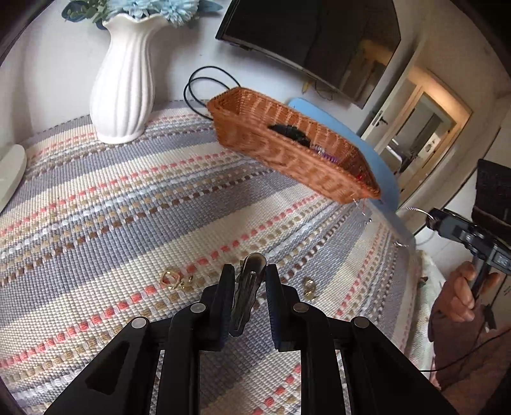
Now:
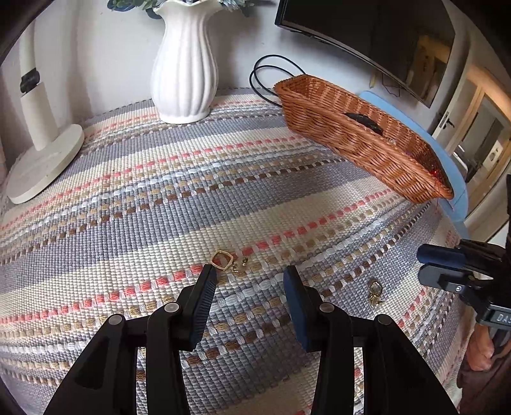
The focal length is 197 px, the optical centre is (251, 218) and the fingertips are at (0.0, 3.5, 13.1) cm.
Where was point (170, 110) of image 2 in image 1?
[108, 130]
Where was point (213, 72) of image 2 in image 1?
[150, 88]
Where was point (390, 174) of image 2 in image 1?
[317, 181]
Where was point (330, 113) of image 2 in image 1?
[259, 130]
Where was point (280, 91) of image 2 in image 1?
[213, 109]
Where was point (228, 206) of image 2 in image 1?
[168, 227]
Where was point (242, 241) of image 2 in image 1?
[185, 259]
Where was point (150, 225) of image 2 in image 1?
[102, 253]
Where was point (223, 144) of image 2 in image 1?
[158, 164]
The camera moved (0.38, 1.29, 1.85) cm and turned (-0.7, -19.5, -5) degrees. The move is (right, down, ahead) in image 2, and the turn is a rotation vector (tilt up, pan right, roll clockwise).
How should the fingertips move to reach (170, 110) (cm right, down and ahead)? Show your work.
Match in image 1: (108, 130)
Lens distortion: too large to triangulate
Estimated depth ≈ 21.2 cm
Right of the camera ≈ -10.5 cm
Down from the camera ≈ -13.9 cm
From the fingertips = (right, down, depth) - fingertips = (-10.5, -13.9, 21.2) - (0.0, 3.5, 13.1) = (-10.5, -17.4, 8.1) cm
Between the fingers? no
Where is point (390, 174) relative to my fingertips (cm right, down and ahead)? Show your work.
Match in image 1: (317, 181)
Lens distortion: too large to triangulate
Estimated depth ≈ 21.1 cm
Right of the camera ≈ 18.7 cm
Down from the camera ≈ -5.9 cm
From the fingertips = (right, down, depth) - fingertips = (18.7, -5.9, 21.1) - (0.0, 3.5, 13.1) = (18.7, -9.4, 8.0) cm
Between the fingers? no
